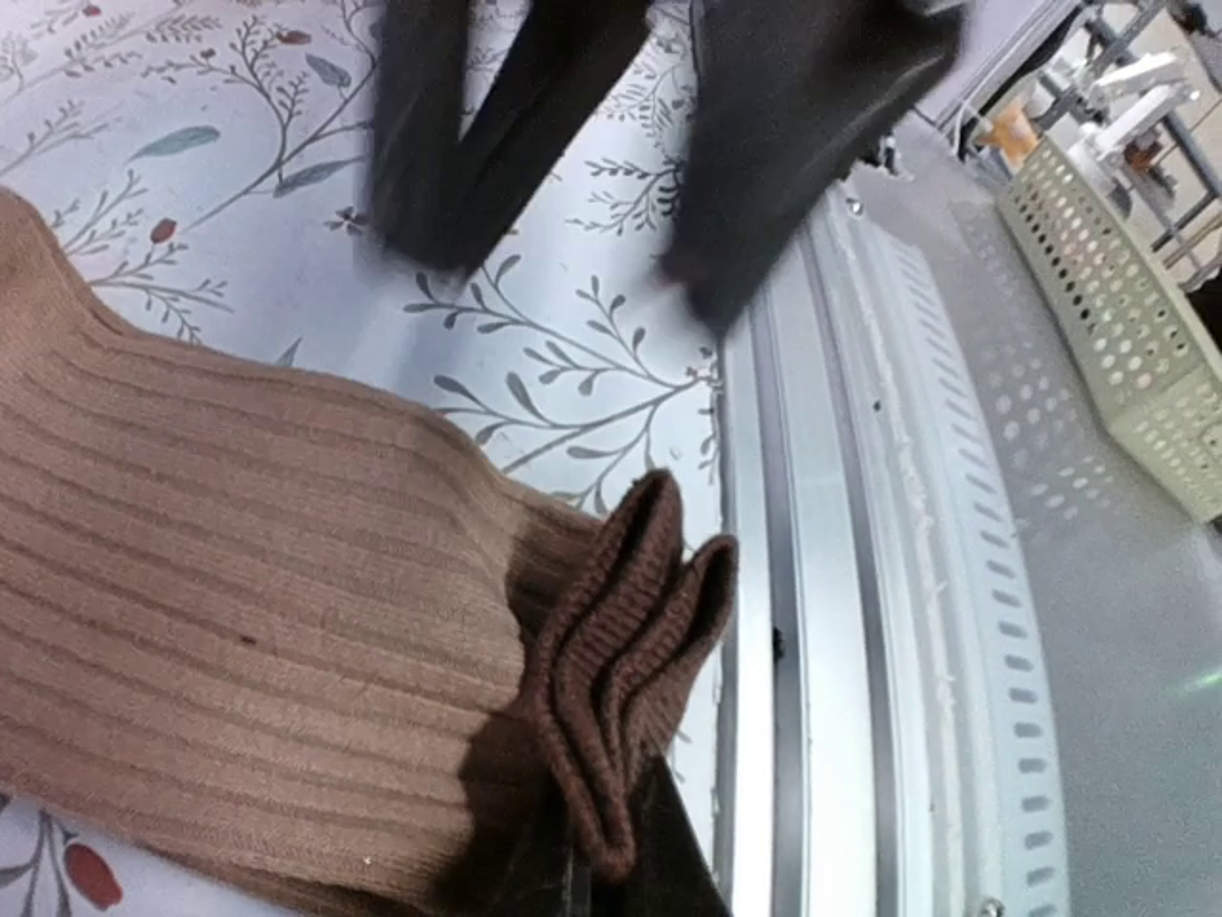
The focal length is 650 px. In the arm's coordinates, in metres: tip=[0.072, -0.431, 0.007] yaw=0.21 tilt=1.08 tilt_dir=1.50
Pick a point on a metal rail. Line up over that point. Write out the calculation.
Metal rail: at (841, 574)
Spot straight below the gripper: (583, 781)
Error right in the image ≈ 0.070 m
Error up in the image ≈ 0.049 m
Image right, in the arm's axes = (cos(yaw), sin(yaw)) = (cos(0.21), sin(0.21)) = (0.978, 0.208)
Image up, in the arm's axes = (-sin(yaw), cos(yaw)) = (-0.208, 0.978)
Move = error right × image right + error up × image up = 0.070 × (0.978, 0.208) + 0.049 × (-0.208, 0.978) = (0.058, 0.062) m
New position = tip + move = (0.072, -0.431) + (0.058, 0.062) = (0.130, -0.369) m
Distance to move = √(0.058² + 0.062²) = 0.085 m
Already lined up (within 0.02 m)? 0.085 ≥ 0.02, so no
